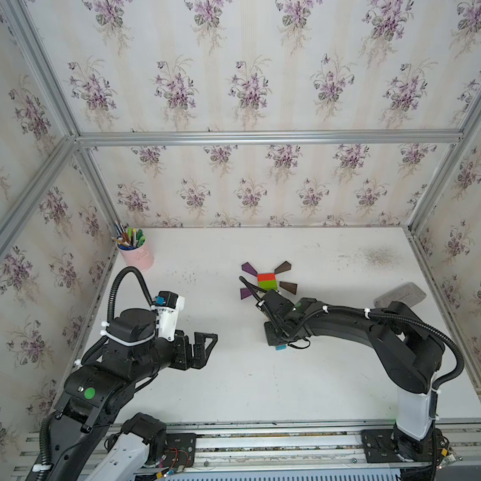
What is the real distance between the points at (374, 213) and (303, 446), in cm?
86.3
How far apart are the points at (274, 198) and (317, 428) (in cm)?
76.3
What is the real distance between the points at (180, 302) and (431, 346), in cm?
45.6
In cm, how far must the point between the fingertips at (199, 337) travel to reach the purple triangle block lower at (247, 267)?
42.7
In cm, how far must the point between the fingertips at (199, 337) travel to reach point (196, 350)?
9.9
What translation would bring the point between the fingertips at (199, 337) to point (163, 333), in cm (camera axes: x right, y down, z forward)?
-5.1, -3.1, -9.5
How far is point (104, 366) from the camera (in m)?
0.486
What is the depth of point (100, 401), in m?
0.428
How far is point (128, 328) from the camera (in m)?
0.470
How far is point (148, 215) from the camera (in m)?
1.211
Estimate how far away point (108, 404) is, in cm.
43.5
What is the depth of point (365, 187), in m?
1.148
